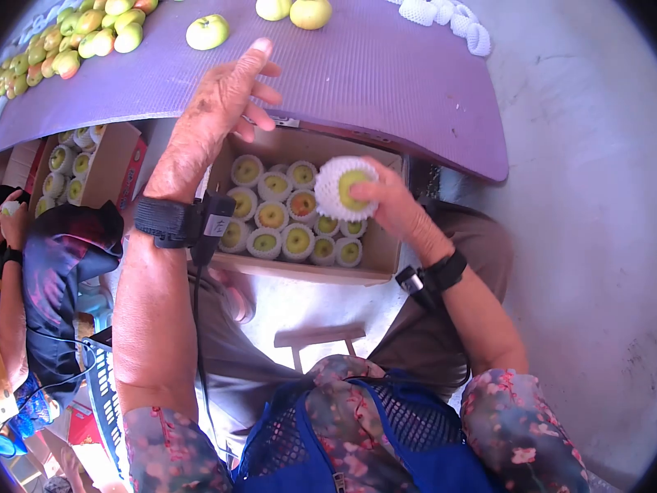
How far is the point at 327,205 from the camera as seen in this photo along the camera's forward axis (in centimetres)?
29.2

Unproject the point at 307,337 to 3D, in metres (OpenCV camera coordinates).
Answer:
(-0.059, 0.258, 0.683)

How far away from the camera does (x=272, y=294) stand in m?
0.687

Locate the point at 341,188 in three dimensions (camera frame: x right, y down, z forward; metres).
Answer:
(0.015, -0.066, 0.282)

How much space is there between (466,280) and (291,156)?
0.471 metres

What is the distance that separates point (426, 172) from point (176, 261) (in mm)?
711

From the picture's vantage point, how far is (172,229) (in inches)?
6.11

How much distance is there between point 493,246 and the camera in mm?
314

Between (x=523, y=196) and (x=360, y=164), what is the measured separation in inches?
12.55

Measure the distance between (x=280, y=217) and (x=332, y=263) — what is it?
0.191 m

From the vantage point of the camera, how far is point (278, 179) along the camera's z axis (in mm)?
590

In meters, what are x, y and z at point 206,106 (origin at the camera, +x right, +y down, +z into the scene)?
(-0.088, -0.103, 0.147)

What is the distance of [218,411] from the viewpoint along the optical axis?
24.2 cm

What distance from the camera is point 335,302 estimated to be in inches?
28.49

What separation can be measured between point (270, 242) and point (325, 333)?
0.318 metres

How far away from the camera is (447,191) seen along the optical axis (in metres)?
0.586

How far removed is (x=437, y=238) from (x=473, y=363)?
0.181 m

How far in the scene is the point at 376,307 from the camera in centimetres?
75.3
